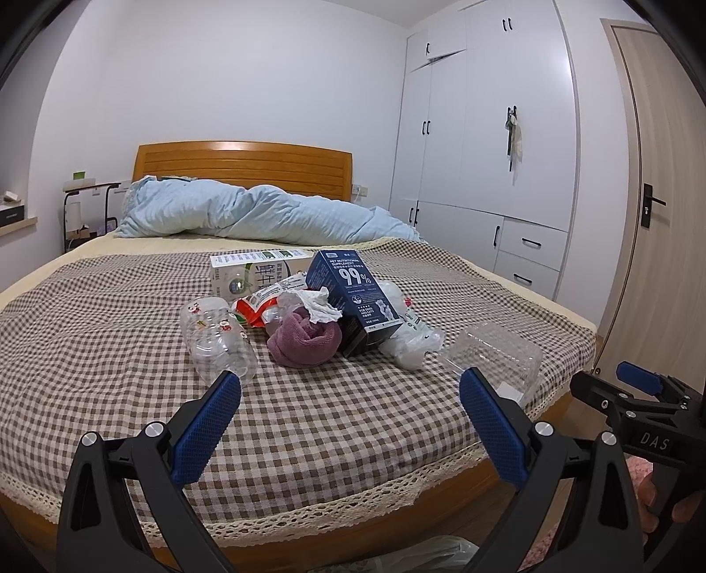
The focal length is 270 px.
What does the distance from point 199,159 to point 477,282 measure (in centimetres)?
202.0

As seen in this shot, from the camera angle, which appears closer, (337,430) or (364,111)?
(337,430)

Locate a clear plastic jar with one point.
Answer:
(218, 337)

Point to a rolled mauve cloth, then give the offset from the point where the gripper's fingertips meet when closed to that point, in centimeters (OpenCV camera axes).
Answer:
(306, 340), offset (-4.3, 1.3, 13.1)

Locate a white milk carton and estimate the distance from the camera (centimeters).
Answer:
(247, 271), 46.0 centimeters

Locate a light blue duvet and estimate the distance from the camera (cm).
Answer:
[264,212], 100.1 cm

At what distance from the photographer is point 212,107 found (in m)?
1.570

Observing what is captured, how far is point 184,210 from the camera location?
102.3 cm

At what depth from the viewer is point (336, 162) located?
2.111 metres

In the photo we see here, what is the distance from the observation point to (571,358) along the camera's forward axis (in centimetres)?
38.6

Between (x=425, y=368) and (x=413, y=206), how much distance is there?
6.718ft

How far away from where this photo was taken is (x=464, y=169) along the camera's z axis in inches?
63.19

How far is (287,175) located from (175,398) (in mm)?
2087

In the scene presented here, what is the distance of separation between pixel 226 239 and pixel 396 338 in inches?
37.09

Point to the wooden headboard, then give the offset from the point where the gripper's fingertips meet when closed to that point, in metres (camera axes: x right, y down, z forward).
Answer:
(245, 163), offset (-0.816, -1.022, 1.686)

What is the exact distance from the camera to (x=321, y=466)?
177 mm

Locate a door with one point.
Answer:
(662,199)

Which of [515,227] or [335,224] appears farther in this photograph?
[515,227]

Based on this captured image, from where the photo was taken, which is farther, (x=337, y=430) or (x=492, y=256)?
(x=492, y=256)

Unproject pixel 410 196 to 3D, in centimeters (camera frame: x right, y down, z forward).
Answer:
(51.1, -81.2, 218.0)

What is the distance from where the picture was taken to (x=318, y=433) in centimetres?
20.5

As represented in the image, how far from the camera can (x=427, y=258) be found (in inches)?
39.78

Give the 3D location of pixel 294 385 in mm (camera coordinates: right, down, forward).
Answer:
(-56, 94, 256)
